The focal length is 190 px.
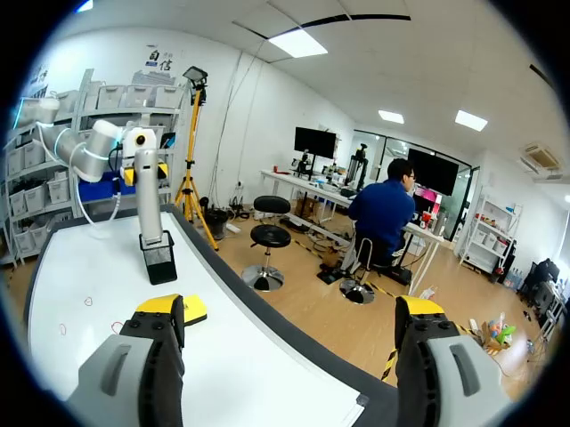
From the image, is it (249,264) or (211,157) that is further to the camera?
(211,157)

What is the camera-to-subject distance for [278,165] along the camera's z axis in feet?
11.549

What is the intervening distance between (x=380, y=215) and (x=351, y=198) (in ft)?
2.017

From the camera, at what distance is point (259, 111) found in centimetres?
274.2

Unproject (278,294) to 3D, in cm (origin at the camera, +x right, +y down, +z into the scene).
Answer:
(-9.4, 63.6, 146.0)

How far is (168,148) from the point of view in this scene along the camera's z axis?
1528mm

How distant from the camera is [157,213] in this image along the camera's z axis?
303 mm

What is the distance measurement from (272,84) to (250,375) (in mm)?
3555

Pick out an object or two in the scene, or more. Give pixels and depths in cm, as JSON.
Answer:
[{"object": "holder", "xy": [161, 261], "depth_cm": 32.6}]

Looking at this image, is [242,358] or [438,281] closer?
[242,358]

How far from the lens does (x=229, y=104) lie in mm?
2307

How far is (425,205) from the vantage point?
153.5cm

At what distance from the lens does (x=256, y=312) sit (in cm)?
34.9

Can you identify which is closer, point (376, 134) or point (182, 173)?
point (182, 173)

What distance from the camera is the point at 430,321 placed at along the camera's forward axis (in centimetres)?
6.3

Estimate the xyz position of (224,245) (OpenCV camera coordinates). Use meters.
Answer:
(-0.725, 0.304, 2.001)

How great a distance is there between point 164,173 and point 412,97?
12.022ft

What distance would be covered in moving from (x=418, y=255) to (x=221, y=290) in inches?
126.73
